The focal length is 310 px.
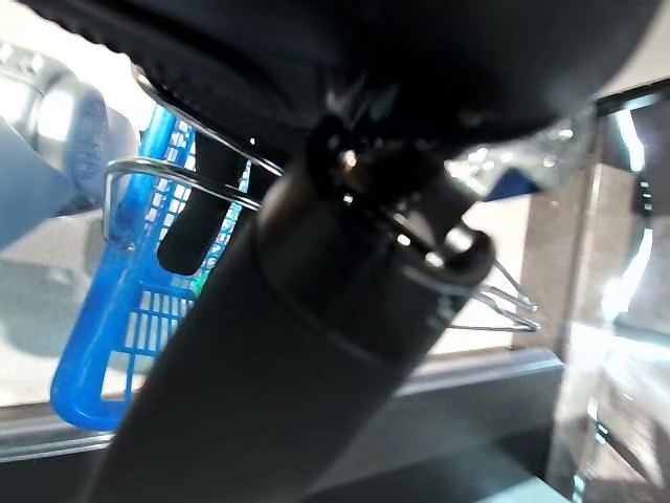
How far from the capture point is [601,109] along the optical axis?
608 millimetres

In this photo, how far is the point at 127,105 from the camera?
0.417m

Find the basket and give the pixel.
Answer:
(110, 350)

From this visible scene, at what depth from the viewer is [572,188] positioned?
2.085 ft

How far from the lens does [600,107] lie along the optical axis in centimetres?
60.7
